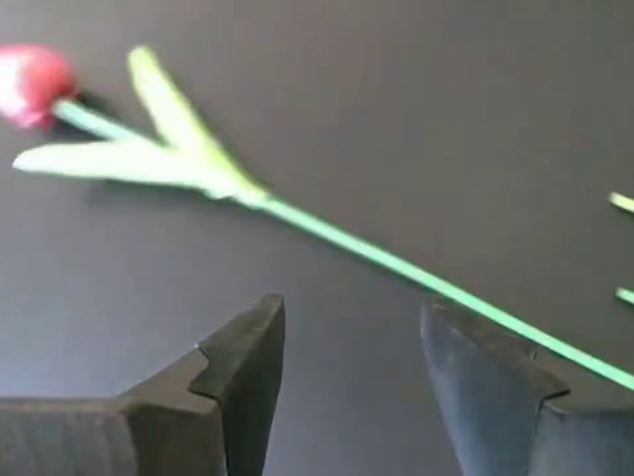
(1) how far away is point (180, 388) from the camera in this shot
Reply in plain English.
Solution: Roughly 60 mm.
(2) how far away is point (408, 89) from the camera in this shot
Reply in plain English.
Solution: Roughly 205 mm.
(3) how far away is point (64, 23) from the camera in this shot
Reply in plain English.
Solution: Roughly 237 mm.
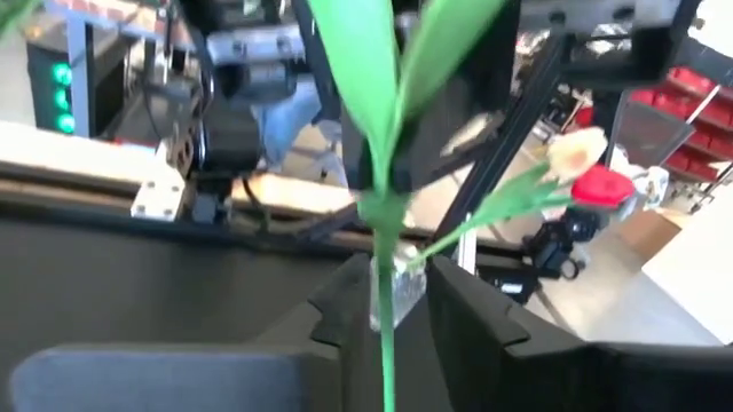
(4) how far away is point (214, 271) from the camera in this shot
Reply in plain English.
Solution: Roughly 445 mm.
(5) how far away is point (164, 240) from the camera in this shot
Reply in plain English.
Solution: Roughly 457 mm.
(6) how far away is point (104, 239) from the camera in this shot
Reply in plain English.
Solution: Roughly 425 mm.
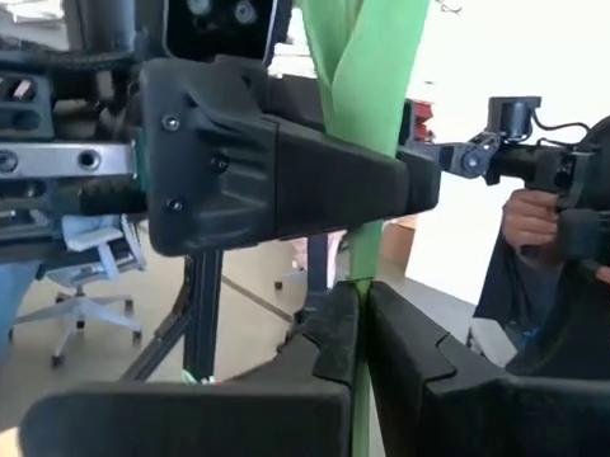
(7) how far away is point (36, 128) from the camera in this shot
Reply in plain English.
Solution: Roughly 125 mm.
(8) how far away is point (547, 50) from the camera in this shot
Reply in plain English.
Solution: Roughly 2614 mm.
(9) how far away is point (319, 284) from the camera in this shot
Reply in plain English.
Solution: Roughly 749 mm.
